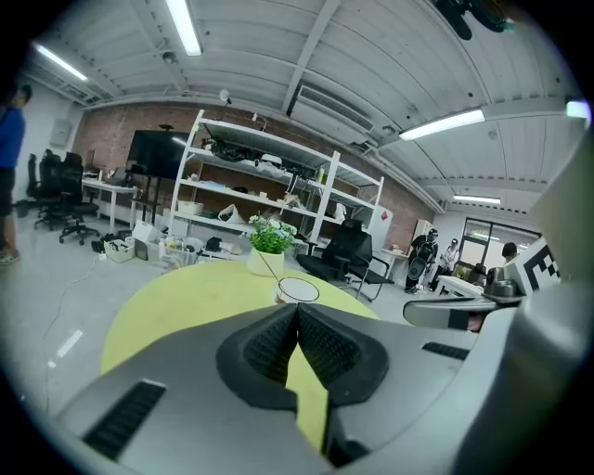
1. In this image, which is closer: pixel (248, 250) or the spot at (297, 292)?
spot at (297, 292)
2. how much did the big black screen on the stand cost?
Can't tell its price from the photo.
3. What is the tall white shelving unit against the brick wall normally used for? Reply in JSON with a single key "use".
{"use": "storing and organizing items"}
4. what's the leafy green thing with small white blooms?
a potted plant
